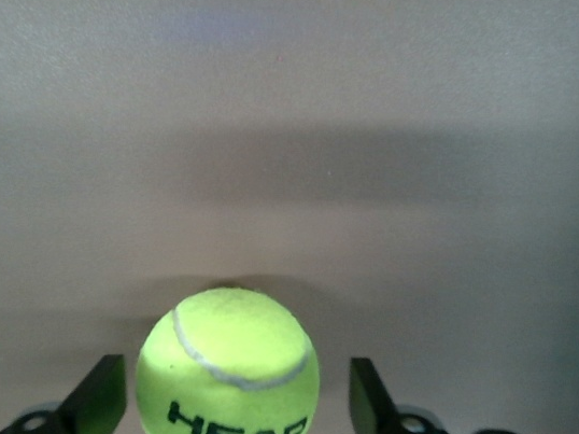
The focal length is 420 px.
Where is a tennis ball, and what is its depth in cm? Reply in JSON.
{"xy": [228, 364], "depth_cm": 12.7}
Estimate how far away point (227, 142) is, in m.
0.162
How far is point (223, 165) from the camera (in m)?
0.164
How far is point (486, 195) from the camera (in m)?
0.176
